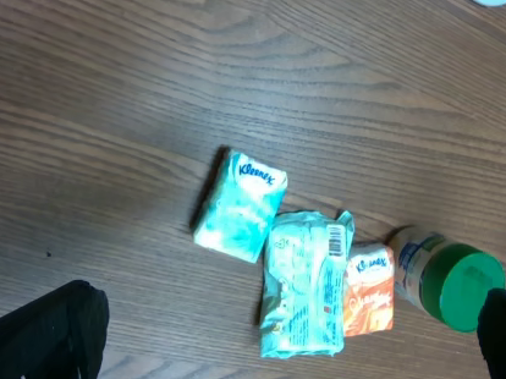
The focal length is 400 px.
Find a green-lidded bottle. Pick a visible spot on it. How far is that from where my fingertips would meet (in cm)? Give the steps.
Where the fingertips would meet: at (284, 304), depth: about 9.5 cm
Green-lidded bottle: at (449, 274), depth: about 30.0 cm
Ahead = object depth - fingertip depth = 30.0 - 9.5 = 20.5 cm
Right of the fingertips: about 12.3 cm
Down from the fingertips: about 5.0 cm
Straight-line distance = sqrt(ahead^2 + right^2 + down^2) = sqrt(20.5^2 + 12.3^2 + 5.0^2) = 24.4 cm
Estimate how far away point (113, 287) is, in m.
0.30
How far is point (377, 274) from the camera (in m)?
0.34
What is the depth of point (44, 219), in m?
0.28
